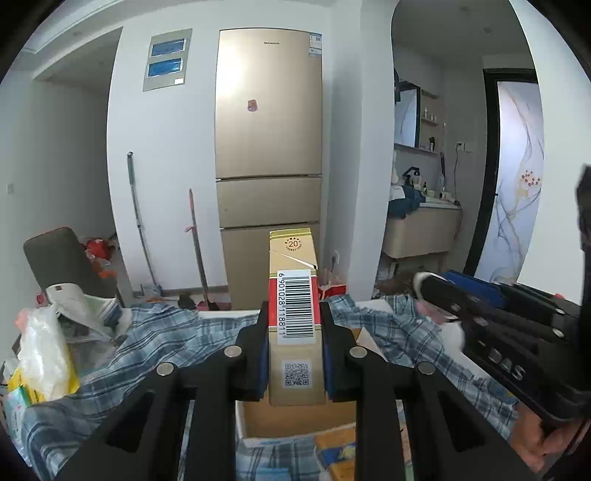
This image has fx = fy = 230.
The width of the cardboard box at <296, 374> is two centimetres.
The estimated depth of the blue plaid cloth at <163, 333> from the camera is thirty-eight centimetres.
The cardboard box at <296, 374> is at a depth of eight centimetres.
